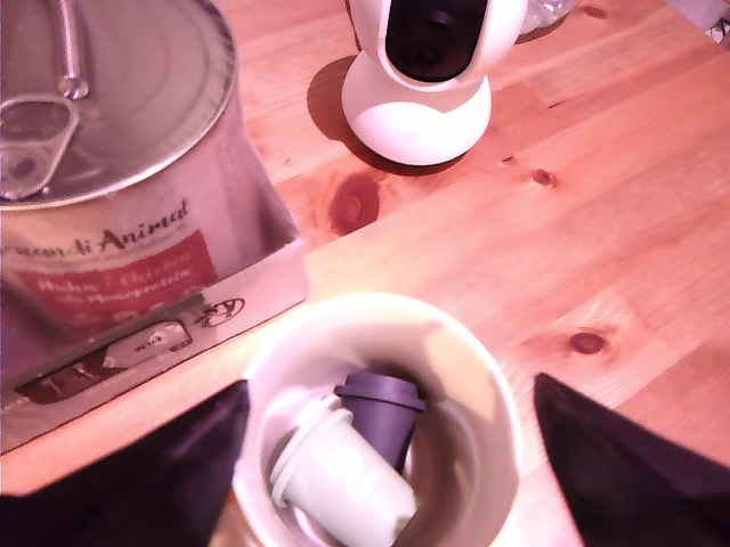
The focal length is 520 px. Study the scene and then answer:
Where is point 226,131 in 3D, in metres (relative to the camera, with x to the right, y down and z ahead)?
(-0.039, -0.041, 0.148)

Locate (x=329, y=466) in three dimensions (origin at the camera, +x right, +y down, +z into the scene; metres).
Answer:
(-0.010, 0.057, 0.153)

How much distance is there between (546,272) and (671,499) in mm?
192

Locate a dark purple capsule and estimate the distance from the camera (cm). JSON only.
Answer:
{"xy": [383, 411], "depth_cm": 17.7}

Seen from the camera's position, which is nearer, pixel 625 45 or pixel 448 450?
pixel 448 450

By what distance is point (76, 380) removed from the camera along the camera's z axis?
0.603 feet

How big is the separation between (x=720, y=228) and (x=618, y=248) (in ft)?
0.207

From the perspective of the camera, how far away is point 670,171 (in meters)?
0.300

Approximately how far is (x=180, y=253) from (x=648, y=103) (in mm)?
305

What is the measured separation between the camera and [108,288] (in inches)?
6.26

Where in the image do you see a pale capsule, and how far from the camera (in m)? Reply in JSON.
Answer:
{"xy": [343, 484], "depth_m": 0.152}

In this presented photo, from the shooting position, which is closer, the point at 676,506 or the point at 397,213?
the point at 676,506

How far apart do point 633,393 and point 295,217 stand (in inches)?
7.03

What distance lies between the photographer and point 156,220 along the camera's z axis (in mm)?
144

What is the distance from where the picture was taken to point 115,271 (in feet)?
0.502

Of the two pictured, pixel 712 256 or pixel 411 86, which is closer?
pixel 411 86

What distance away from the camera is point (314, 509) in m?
0.154

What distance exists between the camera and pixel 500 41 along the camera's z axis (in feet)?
0.733

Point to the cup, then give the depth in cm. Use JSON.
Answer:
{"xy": [376, 305], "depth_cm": 16.9}

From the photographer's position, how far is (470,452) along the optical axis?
166 millimetres
